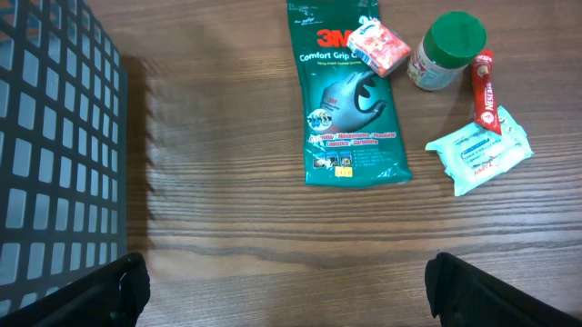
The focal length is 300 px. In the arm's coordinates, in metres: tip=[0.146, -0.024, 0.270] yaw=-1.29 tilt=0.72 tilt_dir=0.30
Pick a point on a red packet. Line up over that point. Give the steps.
Red packet: pixel (486, 104)
Going straight down, the gripper lands at: (294, 250)
Gap right in the picture ≈ 0.248 m
Gap up in the picture ≈ 0.184 m
Picture right, in the arm's axes = (cos(yaw), sin(yaw)) = (cos(-1.29), sin(-1.29)) = (0.277, -0.961)
Picture up, in the arm's axes = (-sin(yaw), cos(yaw)) = (0.961, 0.277)
Move = gap right * picture right + gap up * picture up = 0.248 * (0.277, -0.961) + 0.184 * (0.961, 0.277) = (0.246, -0.187) m
Target = tip + move = (0.146, -0.024) + (0.246, -0.187) = (0.392, -0.211) m
Distance to move = sqrt(0.246^2 + (-0.187)^2) = 0.309 m
Lined up before the move (within 0.02 m)? 0.309 >= 0.02, so no
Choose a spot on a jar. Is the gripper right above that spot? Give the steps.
Jar: pixel (453, 41)
Going straight down, the gripper lands at: (294, 250)
Gap right in the picture ≈ 0.188 m
Gap up in the picture ≈ 0.240 m
Picture right, in the arm's axes = (cos(yaw), sin(yaw)) = (cos(-1.29), sin(-1.29)) = (0.277, -0.961)
Picture up, in the arm's axes = (-sin(yaw), cos(yaw)) = (0.961, 0.277)
Move = gap right * picture right + gap up * picture up = 0.188 * (0.277, -0.961) + 0.240 * (0.961, 0.277) = (0.283, -0.114) m
Target = tip + move = (0.146, -0.024) + (0.283, -0.114) = (0.429, -0.138) m
Distance to move = sqrt(0.283^2 + (-0.114)^2) = 0.305 m
Lined up (within 0.02 m)? 0.305 >= 0.02, so no
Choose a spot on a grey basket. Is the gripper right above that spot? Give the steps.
Grey basket: pixel (64, 76)
Going straight down, the gripper lands at: (294, 250)
Gap right in the picture ≈ -0.208 m
Gap up in the picture ≈ 0.152 m
Picture right, in the arm's axes = (cos(yaw), sin(yaw)) = (cos(-1.29), sin(-1.29)) = (0.277, -0.961)
Picture up, in the arm's axes = (-sin(yaw), cos(yaw)) = (0.961, 0.277)
Move = gap right * picture right + gap up * picture up = -0.208 * (0.277, -0.961) + 0.152 * (0.961, 0.277) = (0.088, 0.242) m
Target = tip + move = (0.146, -0.024) + (0.088, 0.242) = (0.234, 0.218) m
Distance to move = sqrt(0.088^2 + 0.242^2) = 0.258 m
Lined up (within 0.02 m)? 0.258 >= 0.02, so no
